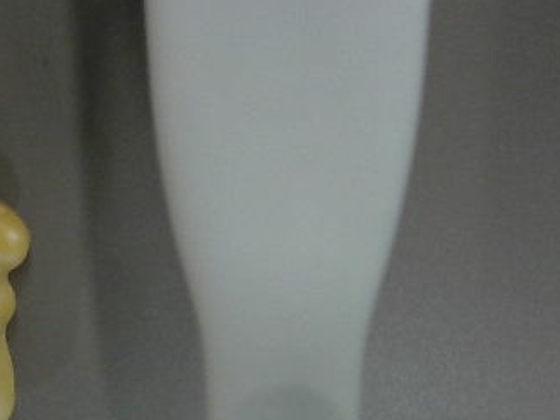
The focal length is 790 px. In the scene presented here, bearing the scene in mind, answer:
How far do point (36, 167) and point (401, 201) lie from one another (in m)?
0.11

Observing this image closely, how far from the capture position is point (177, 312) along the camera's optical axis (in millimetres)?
253

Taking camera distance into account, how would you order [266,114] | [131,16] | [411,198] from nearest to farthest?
[266,114] → [131,16] → [411,198]

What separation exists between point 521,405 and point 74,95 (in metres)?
0.18

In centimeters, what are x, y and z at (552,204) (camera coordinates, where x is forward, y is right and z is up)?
(25.0, 8.2, 0.1)

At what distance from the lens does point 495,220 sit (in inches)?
9.83

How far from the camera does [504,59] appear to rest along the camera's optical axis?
0.767 ft

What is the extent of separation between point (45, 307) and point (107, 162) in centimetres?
5.4

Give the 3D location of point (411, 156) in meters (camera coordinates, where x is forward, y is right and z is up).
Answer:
(0.241, 0.039, 0.016)

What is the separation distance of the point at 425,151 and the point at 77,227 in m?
0.11

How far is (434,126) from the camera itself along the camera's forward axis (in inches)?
9.40

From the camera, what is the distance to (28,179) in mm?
237

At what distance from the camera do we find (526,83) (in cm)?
23.7

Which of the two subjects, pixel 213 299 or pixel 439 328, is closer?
pixel 213 299

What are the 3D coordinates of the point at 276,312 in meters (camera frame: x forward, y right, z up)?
(0.203, -0.001, -0.026)

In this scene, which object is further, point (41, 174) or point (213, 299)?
point (41, 174)

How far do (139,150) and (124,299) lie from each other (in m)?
0.05

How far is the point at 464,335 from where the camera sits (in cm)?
26.2

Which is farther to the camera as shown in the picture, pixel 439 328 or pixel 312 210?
pixel 439 328

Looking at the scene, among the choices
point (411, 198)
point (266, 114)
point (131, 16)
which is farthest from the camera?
point (411, 198)

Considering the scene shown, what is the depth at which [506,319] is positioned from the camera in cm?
26.1

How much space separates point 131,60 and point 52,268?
0.07 metres

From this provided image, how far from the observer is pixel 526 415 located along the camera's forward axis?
27.3cm
